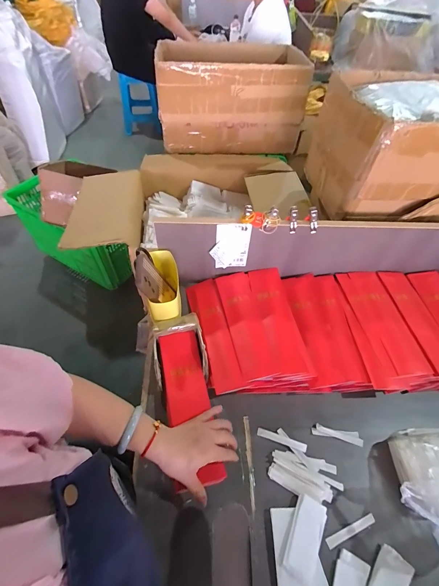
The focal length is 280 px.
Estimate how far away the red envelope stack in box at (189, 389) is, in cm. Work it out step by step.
Opposite edges: (176, 318), (205, 487)
Real size: about 32.9 cm
Apparent size = sqrt((205 - 176)^2 + (487 - 318)^2) = 171 px
Distance = focal length * real size / apparent size = 280 * 32.9 / 171 = 53.9 cm
